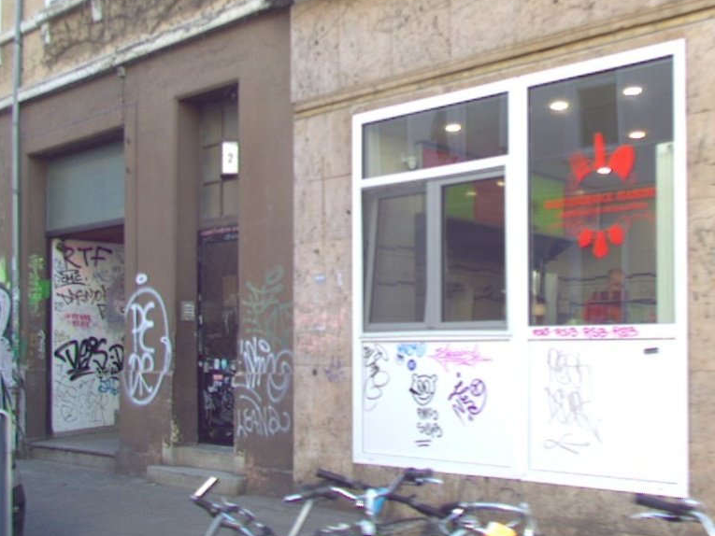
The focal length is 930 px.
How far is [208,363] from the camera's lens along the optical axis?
31.3ft

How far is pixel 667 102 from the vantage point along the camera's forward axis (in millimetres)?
7046

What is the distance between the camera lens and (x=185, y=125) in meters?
9.74

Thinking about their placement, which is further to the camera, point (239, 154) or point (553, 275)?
point (553, 275)

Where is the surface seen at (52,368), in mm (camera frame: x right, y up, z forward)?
(-3830, -1235, 11775)

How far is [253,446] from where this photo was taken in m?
8.48

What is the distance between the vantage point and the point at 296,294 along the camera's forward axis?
8.09 metres

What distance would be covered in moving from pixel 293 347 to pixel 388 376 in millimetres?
1254

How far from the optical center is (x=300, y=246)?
807 cm

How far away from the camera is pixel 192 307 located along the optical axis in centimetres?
961

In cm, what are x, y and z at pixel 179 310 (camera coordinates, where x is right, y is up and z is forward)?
(-179, -42, 944)

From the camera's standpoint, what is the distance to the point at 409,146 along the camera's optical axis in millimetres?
8168

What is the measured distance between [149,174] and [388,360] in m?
3.88

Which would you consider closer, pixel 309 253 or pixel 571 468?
pixel 571 468

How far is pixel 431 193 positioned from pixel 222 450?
12.0ft

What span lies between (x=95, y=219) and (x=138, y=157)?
141cm

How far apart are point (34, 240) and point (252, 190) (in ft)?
14.1

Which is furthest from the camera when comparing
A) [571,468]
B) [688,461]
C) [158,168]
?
[158,168]

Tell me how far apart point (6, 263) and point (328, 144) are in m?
6.03

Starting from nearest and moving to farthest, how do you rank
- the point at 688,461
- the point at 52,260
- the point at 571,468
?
the point at 688,461 < the point at 571,468 < the point at 52,260

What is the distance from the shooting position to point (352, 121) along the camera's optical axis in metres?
7.72

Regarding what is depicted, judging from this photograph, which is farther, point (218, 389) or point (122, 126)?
point (122, 126)

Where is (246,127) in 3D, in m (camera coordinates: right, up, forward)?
(-1.23, 1.52, 10.54)
